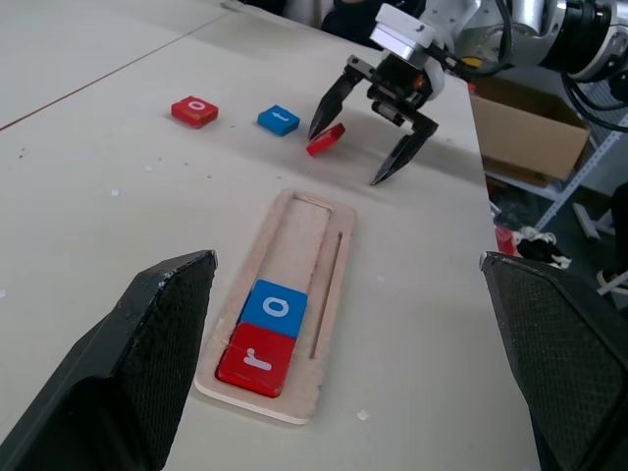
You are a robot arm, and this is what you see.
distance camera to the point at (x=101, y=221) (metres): 0.23
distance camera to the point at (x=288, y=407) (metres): 0.18
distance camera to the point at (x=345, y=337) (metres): 0.22
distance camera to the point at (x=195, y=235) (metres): 0.24
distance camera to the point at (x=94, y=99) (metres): 0.31
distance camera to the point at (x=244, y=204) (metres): 0.27
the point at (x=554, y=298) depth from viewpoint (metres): 0.07
